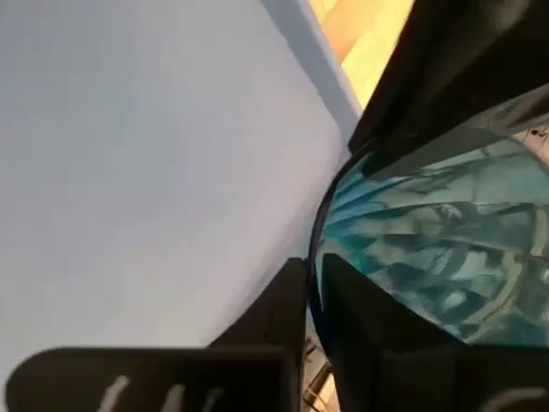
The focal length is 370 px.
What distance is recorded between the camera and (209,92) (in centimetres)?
25.7

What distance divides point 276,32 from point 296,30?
0.066ft

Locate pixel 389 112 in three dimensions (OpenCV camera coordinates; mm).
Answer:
(31, -25, 100)

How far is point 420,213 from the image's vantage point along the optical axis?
139 mm

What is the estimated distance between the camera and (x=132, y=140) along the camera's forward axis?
0.770 feet

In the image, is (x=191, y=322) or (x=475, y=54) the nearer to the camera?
(x=475, y=54)

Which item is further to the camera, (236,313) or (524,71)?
(236,313)

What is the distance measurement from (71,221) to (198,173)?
94 mm

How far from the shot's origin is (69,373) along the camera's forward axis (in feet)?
0.115

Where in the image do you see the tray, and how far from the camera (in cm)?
[77, 150], 21.4 cm

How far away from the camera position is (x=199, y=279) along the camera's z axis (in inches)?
13.19

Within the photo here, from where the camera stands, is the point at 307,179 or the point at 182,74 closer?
the point at 182,74

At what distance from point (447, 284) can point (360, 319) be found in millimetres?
84

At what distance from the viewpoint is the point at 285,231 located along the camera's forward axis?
392mm

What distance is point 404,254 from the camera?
0.137m

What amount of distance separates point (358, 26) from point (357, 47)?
1.8cm

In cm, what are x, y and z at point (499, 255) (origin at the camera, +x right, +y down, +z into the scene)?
(8.4, 1.9, 13.7)

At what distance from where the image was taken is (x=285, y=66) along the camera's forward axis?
0.291m
